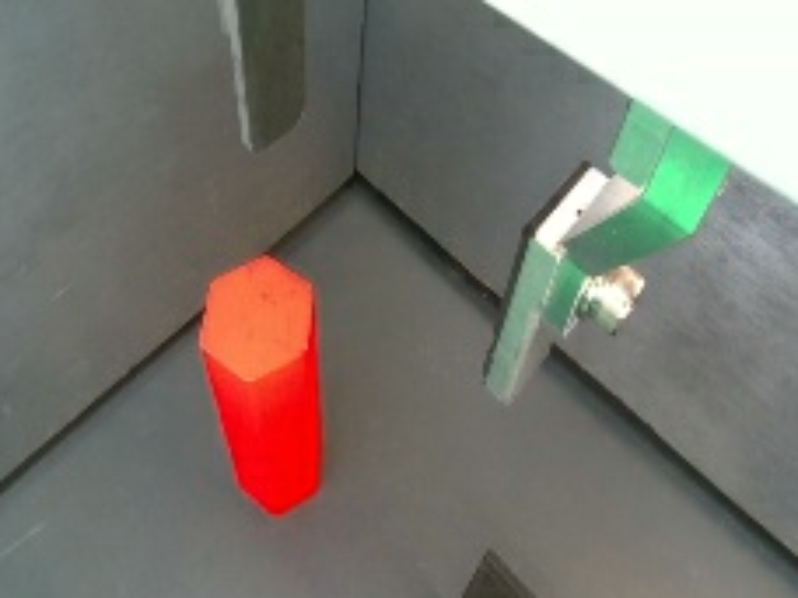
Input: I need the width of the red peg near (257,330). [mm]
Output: 45 mm
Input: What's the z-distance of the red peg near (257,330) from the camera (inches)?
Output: 9.0 in
